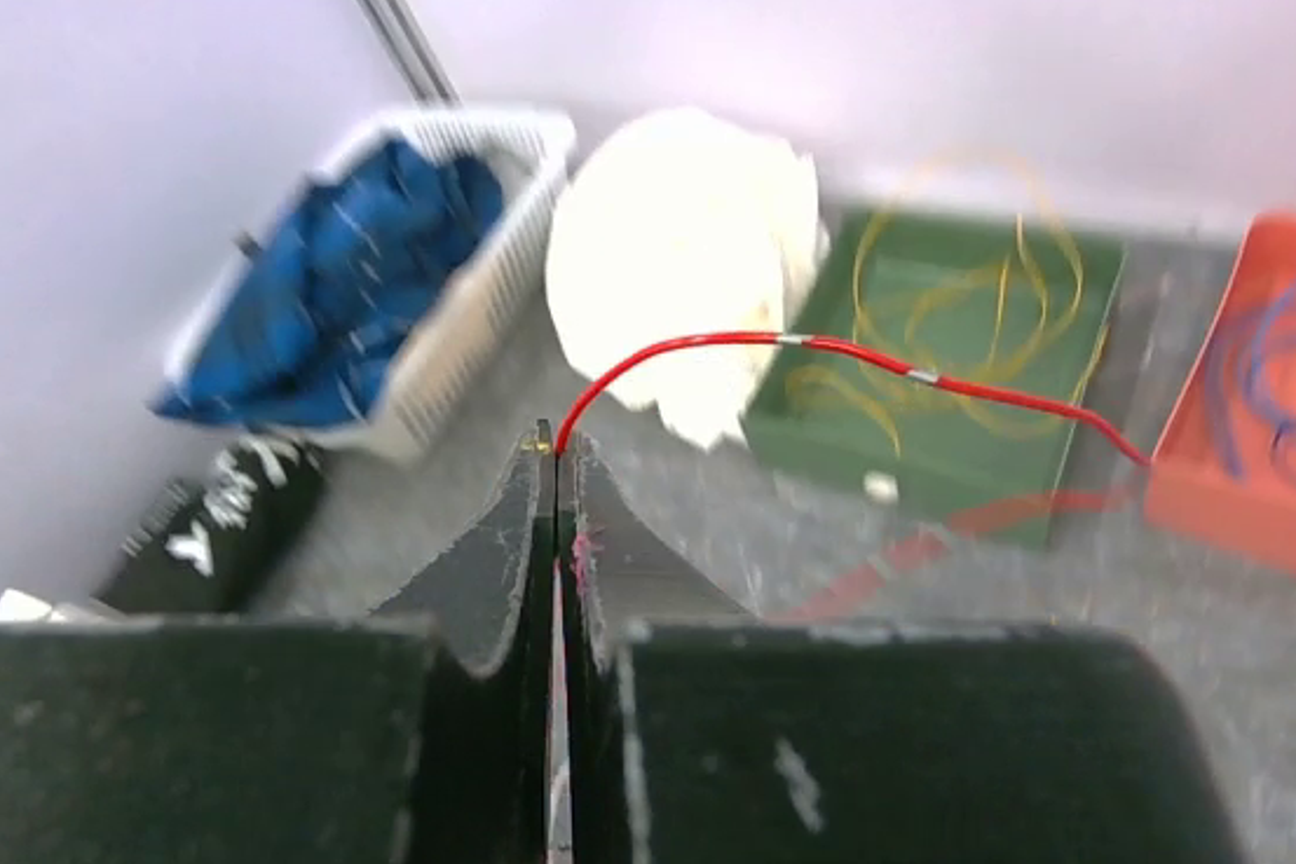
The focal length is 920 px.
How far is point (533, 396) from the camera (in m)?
0.745
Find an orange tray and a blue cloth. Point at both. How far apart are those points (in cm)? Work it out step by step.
Orange tray: at (1257, 513), depth: about 45.4 cm
Blue cloth: at (312, 326), depth: about 61.9 cm
Offset in the image plane: about 52.7 cm
Depth offset = 61.9 - 45.4 = 16.5 cm
Distance = sqrt(offset in the image plane^2 + depth offset^2) = sqrt(52.7^2 + 16.5^2) = 55.2 cm
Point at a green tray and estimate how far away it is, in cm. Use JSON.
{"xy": [793, 436], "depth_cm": 56.7}
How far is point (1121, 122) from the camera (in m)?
0.612
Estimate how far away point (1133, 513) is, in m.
0.522
